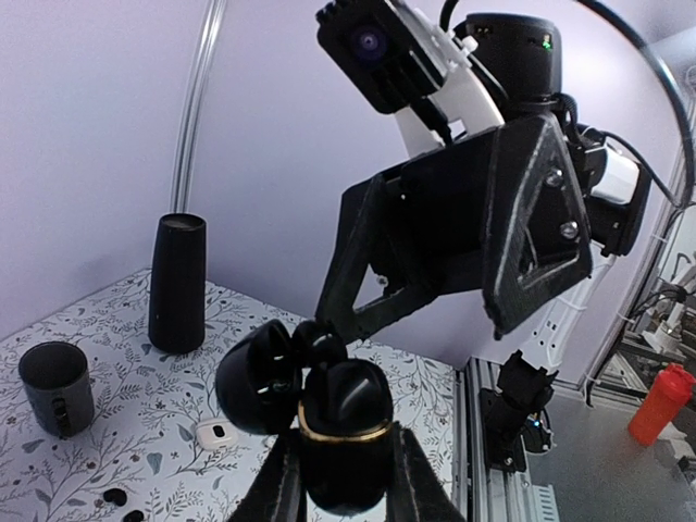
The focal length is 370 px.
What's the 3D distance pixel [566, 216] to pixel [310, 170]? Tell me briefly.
Best guess: 64.4 centimeters.
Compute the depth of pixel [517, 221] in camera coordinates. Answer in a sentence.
I'd say 9.3 centimeters.
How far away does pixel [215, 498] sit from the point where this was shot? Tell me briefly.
Close to 33.3 centimeters.
